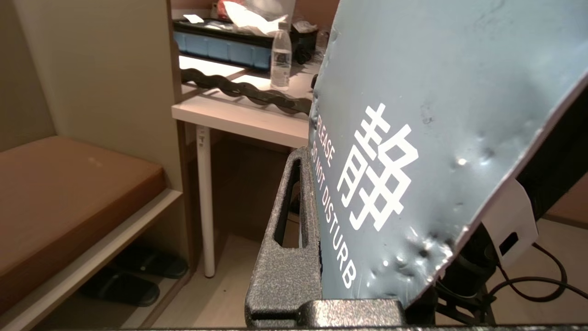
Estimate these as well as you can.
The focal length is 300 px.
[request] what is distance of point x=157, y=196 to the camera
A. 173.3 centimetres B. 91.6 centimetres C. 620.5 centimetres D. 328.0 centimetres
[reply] B. 91.6 centimetres
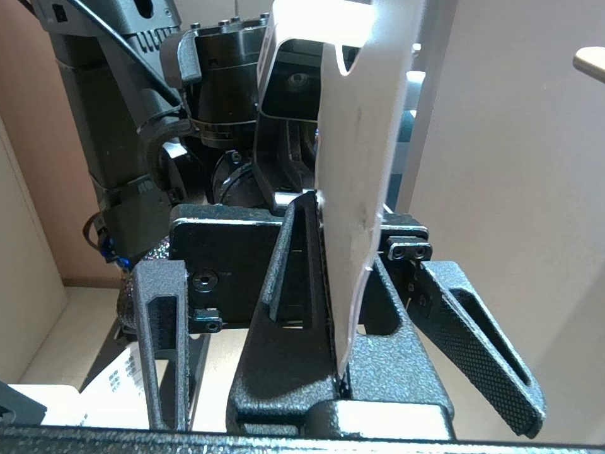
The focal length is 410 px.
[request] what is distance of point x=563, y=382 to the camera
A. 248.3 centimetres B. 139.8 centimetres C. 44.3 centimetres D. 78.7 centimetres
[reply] C. 44.3 centimetres
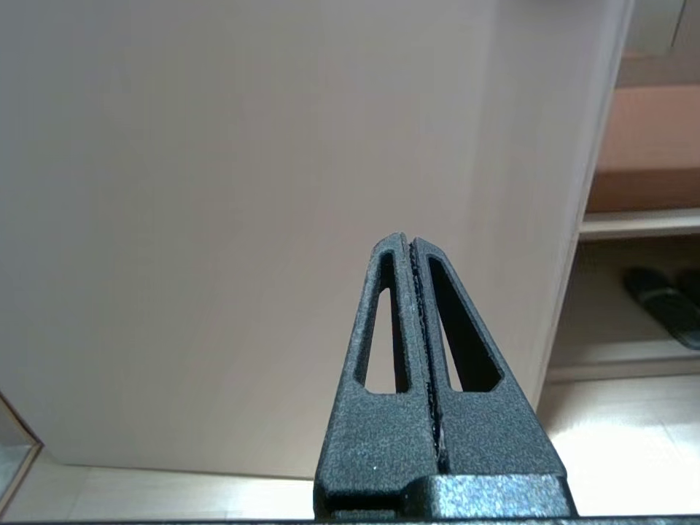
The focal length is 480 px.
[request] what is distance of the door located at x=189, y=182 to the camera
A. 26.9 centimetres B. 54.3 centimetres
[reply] B. 54.3 centimetres
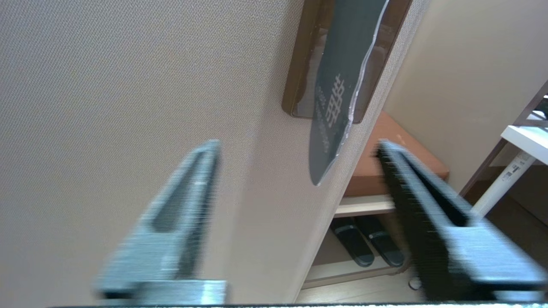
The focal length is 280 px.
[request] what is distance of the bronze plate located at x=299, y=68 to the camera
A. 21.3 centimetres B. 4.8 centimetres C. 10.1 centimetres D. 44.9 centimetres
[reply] A. 21.3 centimetres
